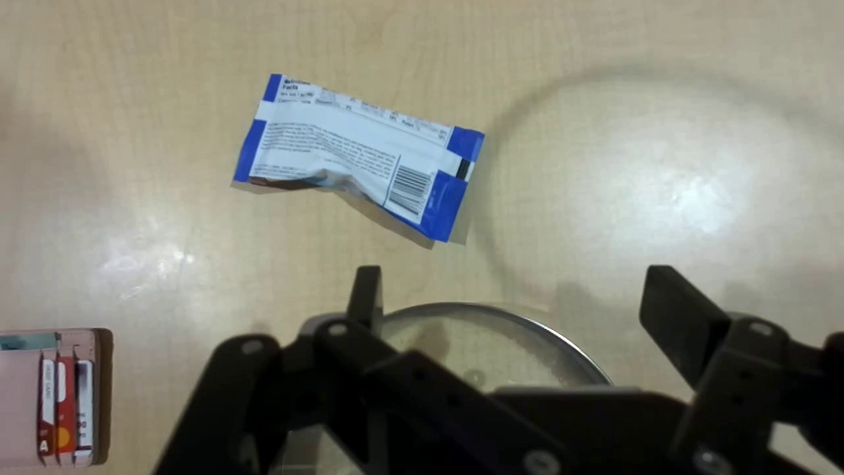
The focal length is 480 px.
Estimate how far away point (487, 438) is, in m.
0.074
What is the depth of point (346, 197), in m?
0.299
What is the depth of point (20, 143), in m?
0.315
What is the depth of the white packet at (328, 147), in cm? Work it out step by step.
Real size ≈ 13.8 cm
Opposite edges: (251, 125), (466, 189)
Size in pixels = √((466 − 251)² + (189 − 125)²) = 224 px
Distance = focal length × real size ÷ size in pixels = 480 × 13.8 ÷ 224 = 29.6 cm
